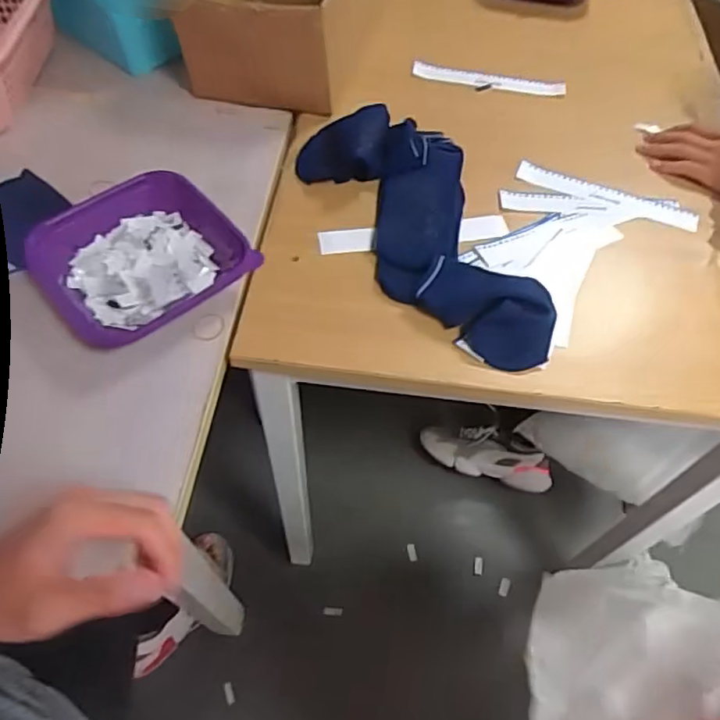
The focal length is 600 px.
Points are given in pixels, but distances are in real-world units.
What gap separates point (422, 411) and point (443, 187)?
28.60 inches

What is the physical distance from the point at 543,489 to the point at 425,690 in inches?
18.04

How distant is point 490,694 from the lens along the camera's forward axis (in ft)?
3.574

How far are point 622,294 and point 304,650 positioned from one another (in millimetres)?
910

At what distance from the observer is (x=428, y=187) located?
27.75 inches

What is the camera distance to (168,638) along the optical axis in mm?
1092

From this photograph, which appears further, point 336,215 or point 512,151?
point 512,151

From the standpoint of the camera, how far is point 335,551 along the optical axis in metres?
1.266

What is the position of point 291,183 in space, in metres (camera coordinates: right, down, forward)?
(-0.082, -0.212, 0.719)

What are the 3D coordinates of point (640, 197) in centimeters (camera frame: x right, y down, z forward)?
(34.6, -20.0, 73.6)

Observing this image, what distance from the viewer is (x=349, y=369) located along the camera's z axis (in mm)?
579

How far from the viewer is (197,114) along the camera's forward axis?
0.790 m

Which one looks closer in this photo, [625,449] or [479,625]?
[625,449]

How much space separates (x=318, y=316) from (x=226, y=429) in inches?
30.77

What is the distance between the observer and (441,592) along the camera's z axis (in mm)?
1217

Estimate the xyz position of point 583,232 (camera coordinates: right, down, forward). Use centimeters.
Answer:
(26.3, -15.0, 70.1)

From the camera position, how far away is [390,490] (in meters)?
1.321

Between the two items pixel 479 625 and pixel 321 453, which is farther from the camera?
pixel 321 453

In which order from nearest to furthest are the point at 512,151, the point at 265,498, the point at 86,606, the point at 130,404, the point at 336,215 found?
the point at 86,606 → the point at 130,404 → the point at 336,215 → the point at 512,151 → the point at 265,498

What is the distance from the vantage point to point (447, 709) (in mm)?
1088

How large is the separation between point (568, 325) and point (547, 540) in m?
0.746

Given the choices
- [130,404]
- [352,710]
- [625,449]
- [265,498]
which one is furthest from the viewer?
[265,498]

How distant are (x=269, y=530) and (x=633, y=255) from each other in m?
0.915
